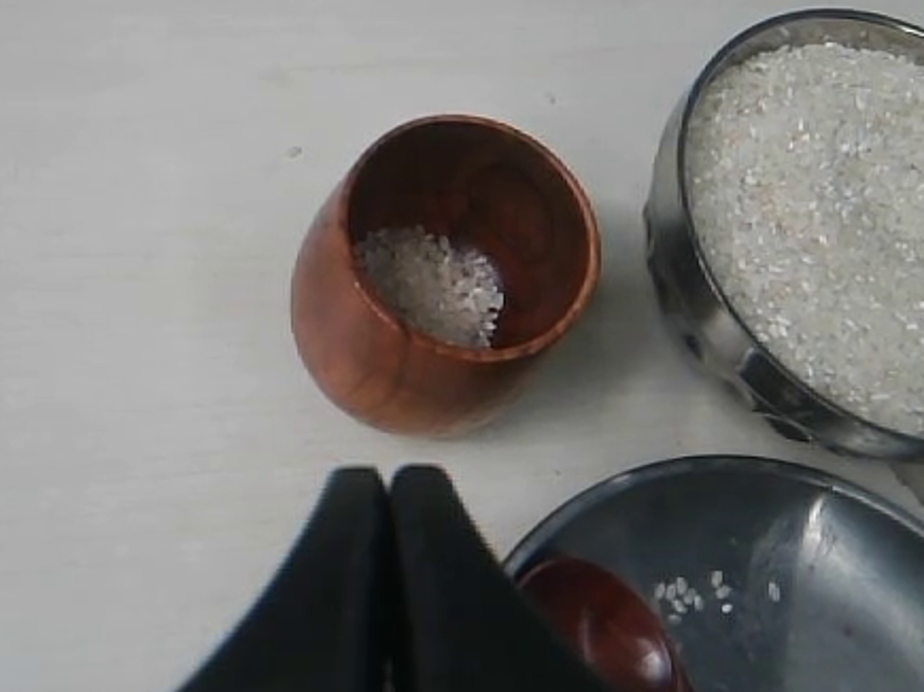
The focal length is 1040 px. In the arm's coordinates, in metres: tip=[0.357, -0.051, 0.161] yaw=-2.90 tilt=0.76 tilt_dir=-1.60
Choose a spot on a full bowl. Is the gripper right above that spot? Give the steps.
Full bowl: pixel (695, 327)
Where the gripper would land: (216, 620)
Error right in the image: about 0.123 m
Error up in the image: about 0.077 m
Image right, in the arm's axes = (cos(yaw), sin(yaw)) = (cos(-2.90), sin(-2.90)) = (-0.971, -0.239)
Image up, in the arm's axes = (-sin(yaw), cos(yaw)) = (0.239, -0.971)
Move = error right * image right + error up * image up = 0.123 * (-0.971, -0.239) + 0.077 * (0.239, -0.971) = (-0.101, -0.104) m
Goal = tip + move = (0.357, -0.051) + (-0.101, -0.104) = (0.256, -0.155) m
Distance to move = sqrt((-0.101)^2 + (-0.104)^2) = 0.145 m
Lined up (within 0.02 m)? 0.145 >= 0.02, so no
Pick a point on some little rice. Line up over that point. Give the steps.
Little rice: pixel (432, 285)
Where the gripper would land: (216, 620)
Error right in the image: about 0.055 m
Error up in the image: about 0.092 m
Image right, in the arm's axes = (cos(yaw), sin(yaw)) = (cos(-2.90), sin(-2.90)) = (-0.971, -0.239)
Image up, in the arm's axes = (-sin(yaw), cos(yaw)) = (0.239, -0.971)
Move = error right * image right + error up * image up = 0.055 * (-0.971, -0.239) + 0.092 * (0.239, -0.971) = (-0.031, -0.102) m
Goal = tip + move = (0.357, -0.051) + (-0.031, -0.102) = (0.326, -0.153) m
Distance to move = sqrt((-0.031)^2 + (-0.102)^2) = 0.107 m
Lined up before the move (within 0.02 m)? 0.107 >= 0.02, so no
